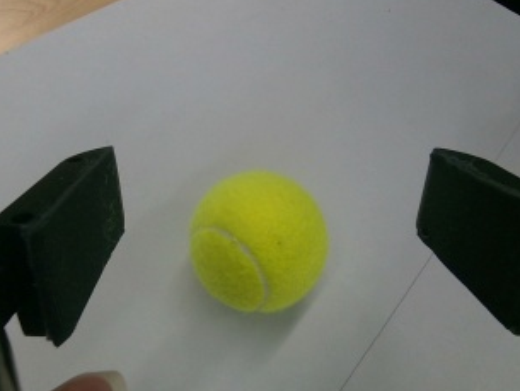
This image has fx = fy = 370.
The physical width of the tennis ball comes out to 62 mm.
